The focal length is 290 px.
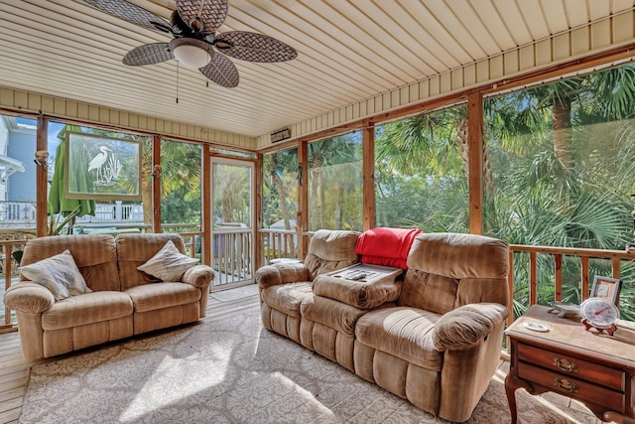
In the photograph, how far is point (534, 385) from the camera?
1637 millimetres

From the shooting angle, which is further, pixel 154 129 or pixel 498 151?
pixel 154 129

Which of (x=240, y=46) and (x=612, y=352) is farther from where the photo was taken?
(x=240, y=46)

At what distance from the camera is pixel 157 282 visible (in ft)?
11.6

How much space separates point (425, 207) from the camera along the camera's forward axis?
3348 mm

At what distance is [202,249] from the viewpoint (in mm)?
4934

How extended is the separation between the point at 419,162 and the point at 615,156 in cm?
161

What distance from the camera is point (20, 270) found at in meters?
2.80

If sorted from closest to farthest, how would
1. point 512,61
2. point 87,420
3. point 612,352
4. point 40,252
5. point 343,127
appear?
point 612,352 < point 87,420 < point 512,61 < point 40,252 < point 343,127

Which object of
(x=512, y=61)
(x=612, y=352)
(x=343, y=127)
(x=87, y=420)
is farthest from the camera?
(x=343, y=127)

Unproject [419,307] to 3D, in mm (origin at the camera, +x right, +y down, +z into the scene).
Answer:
(868, 813, 2498)

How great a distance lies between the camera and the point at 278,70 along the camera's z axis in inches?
114

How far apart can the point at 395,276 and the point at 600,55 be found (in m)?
2.33

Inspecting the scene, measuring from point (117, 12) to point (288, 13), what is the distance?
105 cm

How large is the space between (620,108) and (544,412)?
7.59 feet

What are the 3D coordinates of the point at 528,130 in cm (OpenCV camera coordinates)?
(197, -76, 273)

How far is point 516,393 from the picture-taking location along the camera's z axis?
2.13 metres

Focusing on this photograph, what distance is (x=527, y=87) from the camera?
266 cm

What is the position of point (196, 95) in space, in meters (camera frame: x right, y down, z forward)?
(-1.45, -1.40, 3.52)

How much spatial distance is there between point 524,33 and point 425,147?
130cm

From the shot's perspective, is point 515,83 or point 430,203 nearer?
point 515,83

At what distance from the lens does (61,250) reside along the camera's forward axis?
3176mm

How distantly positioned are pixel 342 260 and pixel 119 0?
2.70 metres
